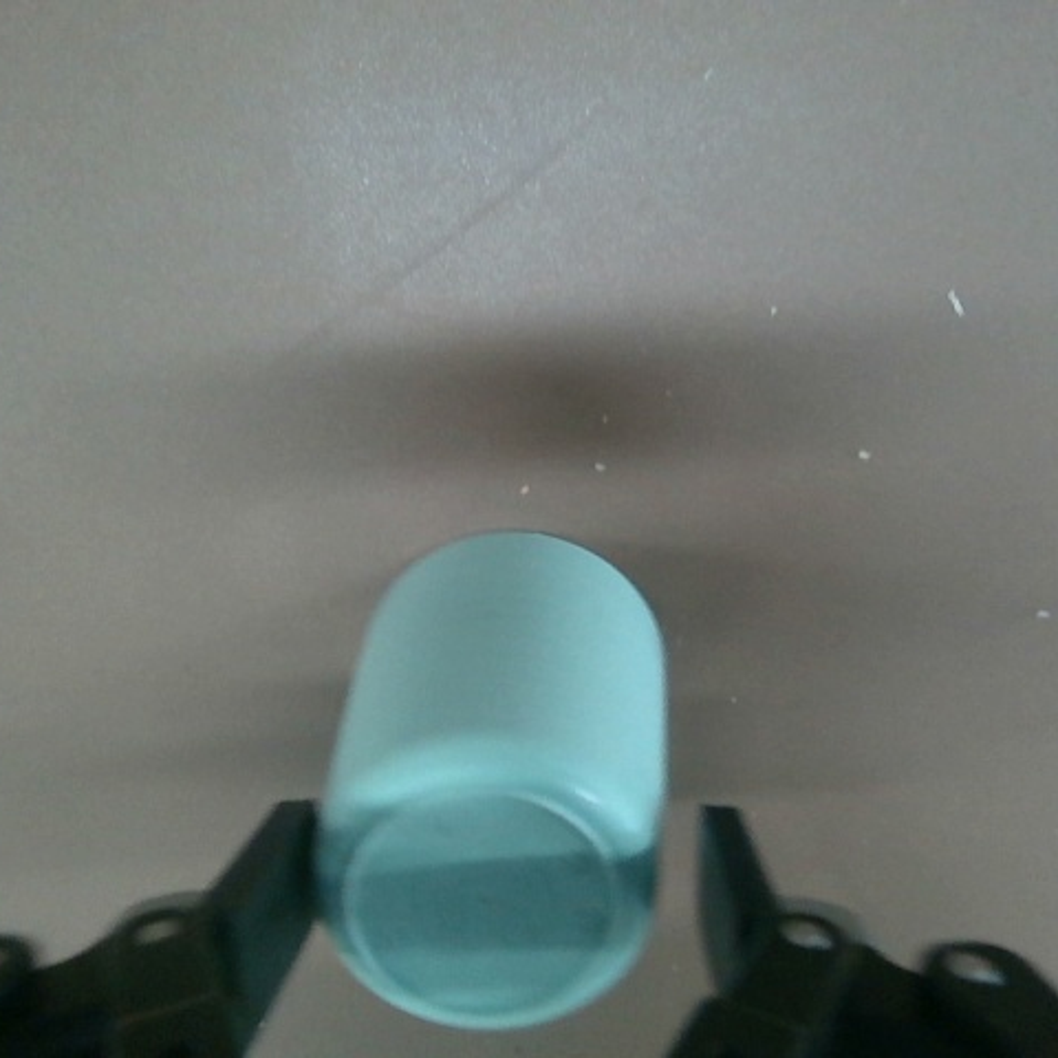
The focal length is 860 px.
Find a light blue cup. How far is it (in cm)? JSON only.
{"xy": [494, 799], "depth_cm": 12.5}
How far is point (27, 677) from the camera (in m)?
0.213
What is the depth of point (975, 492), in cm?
19.7
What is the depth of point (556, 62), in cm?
17.2
